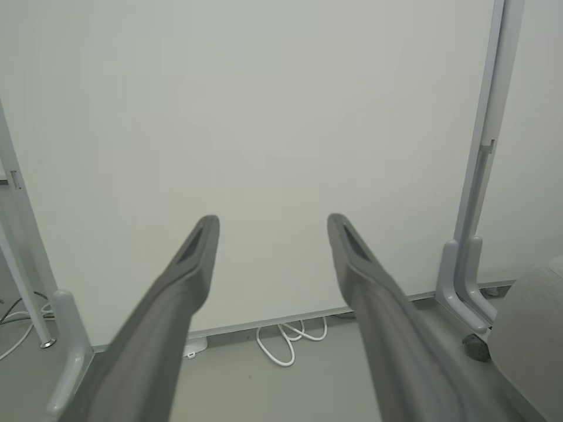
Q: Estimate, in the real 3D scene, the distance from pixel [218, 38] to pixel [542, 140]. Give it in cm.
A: 81.2
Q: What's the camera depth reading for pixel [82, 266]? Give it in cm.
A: 60.1
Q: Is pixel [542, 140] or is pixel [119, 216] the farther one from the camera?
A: pixel [542, 140]
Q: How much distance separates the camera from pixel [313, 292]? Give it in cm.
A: 73.8
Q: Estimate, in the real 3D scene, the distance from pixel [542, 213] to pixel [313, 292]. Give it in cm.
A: 69.2
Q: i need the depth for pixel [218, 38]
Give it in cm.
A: 49.6
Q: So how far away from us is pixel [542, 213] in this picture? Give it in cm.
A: 78.6
